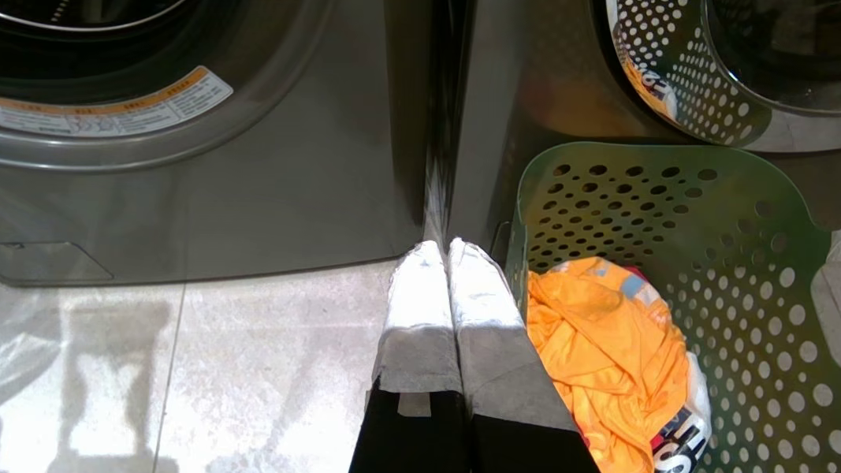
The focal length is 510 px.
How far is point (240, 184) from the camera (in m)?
0.599
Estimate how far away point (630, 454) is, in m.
0.599
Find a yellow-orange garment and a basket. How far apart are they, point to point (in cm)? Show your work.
Yellow-orange garment: at (606, 336), depth ≈ 62.2 cm
Basket: at (686, 211), depth ≈ 60.4 cm
Offset across the image ≈ 17.5 cm
Depth offset = 62.2 - 60.4 = 1.8 cm
Straight-line distance = √(offset across the image² + depth offset²) = √(17.5² + 1.8²) = 17.6 cm
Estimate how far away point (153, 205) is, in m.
0.615
